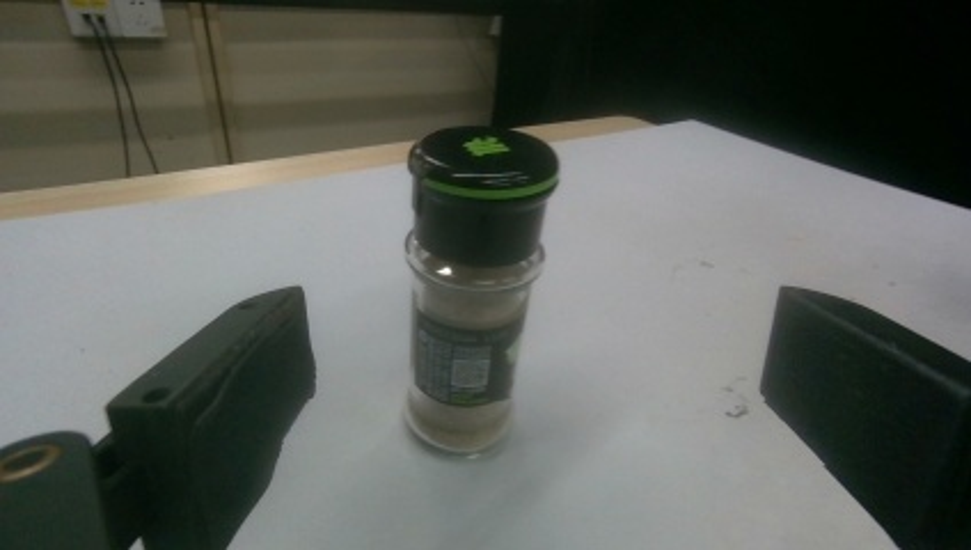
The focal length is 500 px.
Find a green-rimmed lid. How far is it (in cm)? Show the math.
Position in the image: (484, 168)
Endpoints: (415, 195), (548, 195)
Apparent size = 548 − 415 = 133 px
Actual size ≈ 3.5 cm
Distance = focal length × actual size ÷ apparent size = 500 × 3.5 ÷ 133 = 13.2 cm
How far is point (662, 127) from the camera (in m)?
0.609
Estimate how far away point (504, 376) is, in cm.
16.8
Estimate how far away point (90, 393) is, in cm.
18.8
